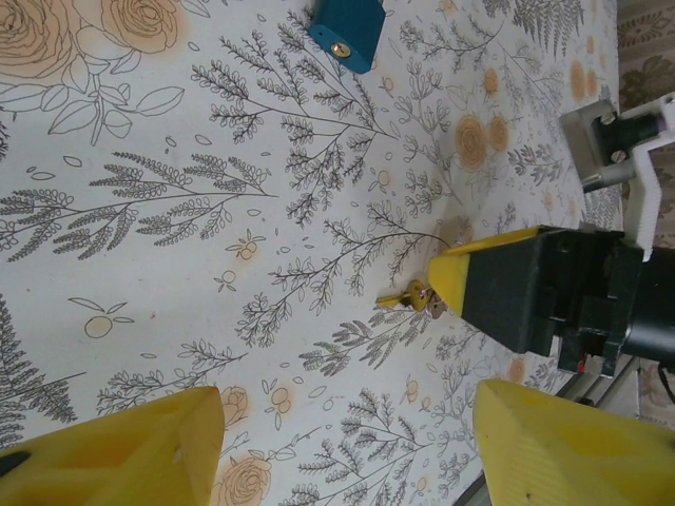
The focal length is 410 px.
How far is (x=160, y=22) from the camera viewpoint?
15.5 cm

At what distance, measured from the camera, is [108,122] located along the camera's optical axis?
0.145 m

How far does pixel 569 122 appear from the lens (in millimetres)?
199

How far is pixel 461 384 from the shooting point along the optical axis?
0.979 feet

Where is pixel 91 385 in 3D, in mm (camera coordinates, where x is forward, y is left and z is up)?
(145, 89, -47)

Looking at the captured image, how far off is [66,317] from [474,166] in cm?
26.3

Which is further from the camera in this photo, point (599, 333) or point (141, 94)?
point (599, 333)

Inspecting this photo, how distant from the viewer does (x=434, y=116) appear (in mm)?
266

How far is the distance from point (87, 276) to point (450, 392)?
0.240 meters

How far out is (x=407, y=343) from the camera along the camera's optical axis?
0.256 metres

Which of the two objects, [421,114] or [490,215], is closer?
[421,114]

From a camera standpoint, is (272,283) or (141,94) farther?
(272,283)

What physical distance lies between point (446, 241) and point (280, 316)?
0.449 ft

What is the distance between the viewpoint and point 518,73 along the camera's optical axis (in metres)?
0.338

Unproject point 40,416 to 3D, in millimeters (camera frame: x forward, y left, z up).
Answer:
(135, 100, -54)

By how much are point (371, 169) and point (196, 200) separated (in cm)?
10.3

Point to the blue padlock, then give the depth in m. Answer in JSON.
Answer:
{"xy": [347, 30], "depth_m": 0.199}

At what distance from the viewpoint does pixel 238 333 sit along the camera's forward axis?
181 millimetres
